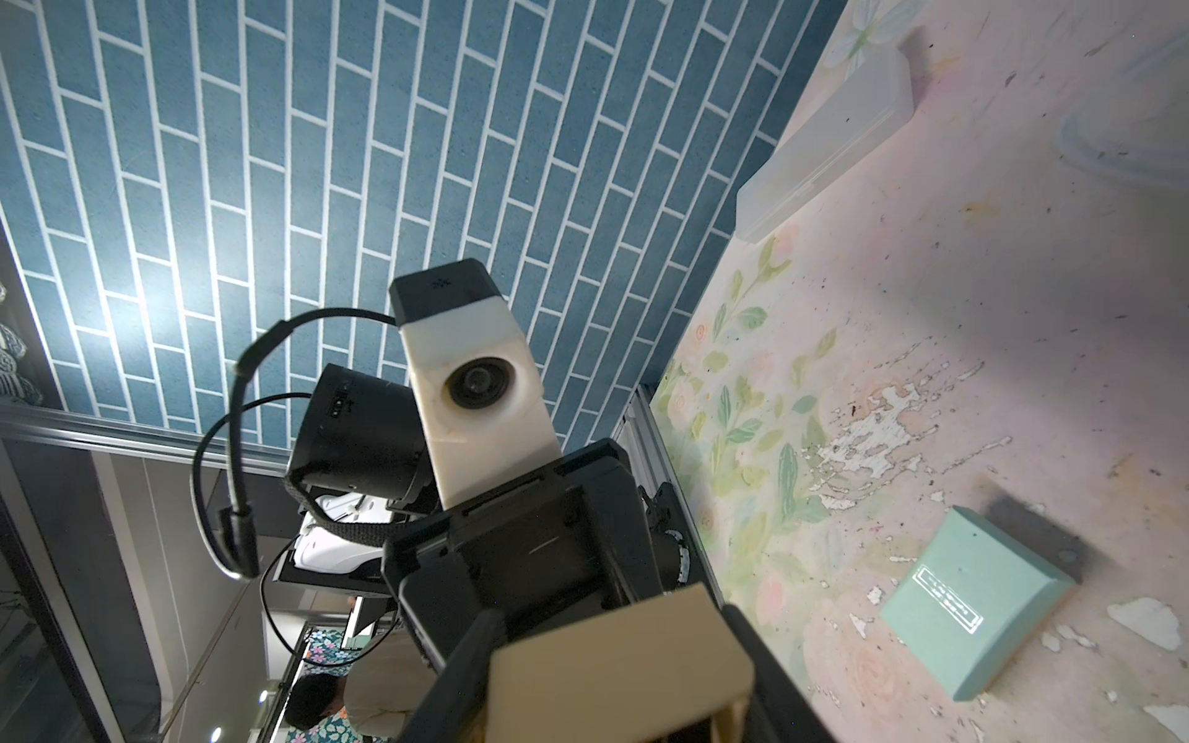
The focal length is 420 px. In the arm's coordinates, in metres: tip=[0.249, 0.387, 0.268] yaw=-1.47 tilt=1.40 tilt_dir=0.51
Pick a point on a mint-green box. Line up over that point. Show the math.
Mint-green box: at (980, 589)
Where the gripper would land: (1153, 682)
Error right in the image ~ -0.032 m
Error up in the image ~ 0.038 m
Image right, in the arm's axes = (cos(yaw), sin(yaw)) = (cos(-1.47), sin(-1.47)) = (0.101, -0.995)
Image up, in the arm's axes = (-sin(yaw), cos(yaw)) = (0.995, 0.101)
Move = error right * image right + error up * image up = -0.032 * (0.101, -0.995) + 0.038 * (0.995, 0.101) = (0.035, 0.036) m
Target = tip + move = (0.249, 0.387) + (0.035, 0.036) = (0.284, 0.423) m
Length of the move = sqrt(0.035**2 + 0.036**2) = 0.050 m
Lined up already (within 0.02 m)? 0.050 >= 0.02, so no
